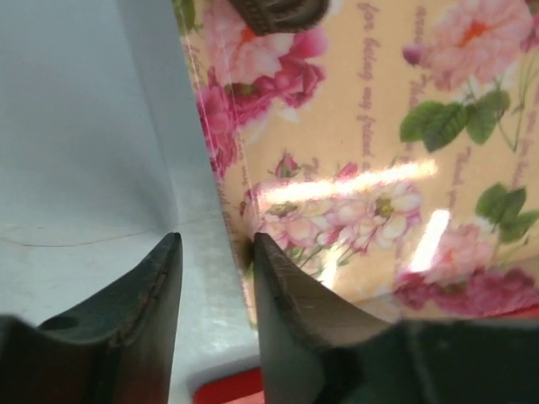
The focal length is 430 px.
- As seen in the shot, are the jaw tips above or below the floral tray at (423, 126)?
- Below.
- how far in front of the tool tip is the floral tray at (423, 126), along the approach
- About 1.0 in.
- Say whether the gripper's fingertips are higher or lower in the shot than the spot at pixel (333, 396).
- Higher.
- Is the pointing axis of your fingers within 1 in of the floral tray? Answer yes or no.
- No
